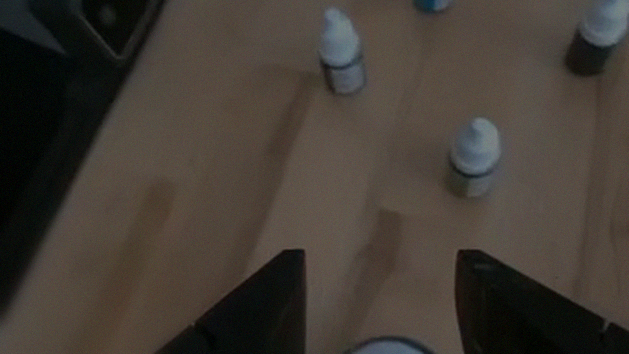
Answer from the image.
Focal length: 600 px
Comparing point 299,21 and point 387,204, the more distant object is point 299,21.
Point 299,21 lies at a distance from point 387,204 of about 0.107 m.
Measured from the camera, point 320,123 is 0.272 m away.
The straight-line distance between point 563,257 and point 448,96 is 0.086 m.
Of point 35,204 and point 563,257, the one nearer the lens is point 563,257.
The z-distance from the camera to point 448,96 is 0.268 m.
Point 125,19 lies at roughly 0.283 m from the camera.
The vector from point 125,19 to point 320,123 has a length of 0.105 m.
